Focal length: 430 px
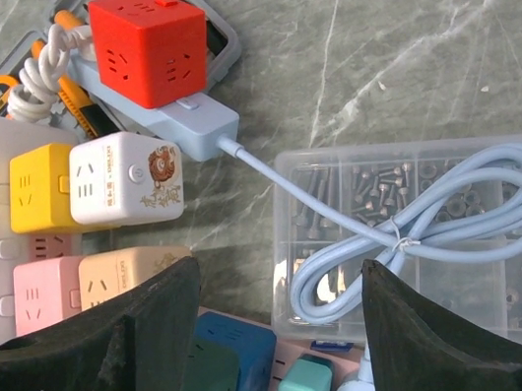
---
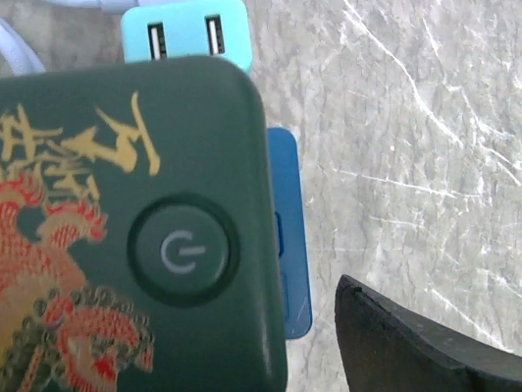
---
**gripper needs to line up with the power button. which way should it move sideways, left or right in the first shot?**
left

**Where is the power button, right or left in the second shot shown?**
left

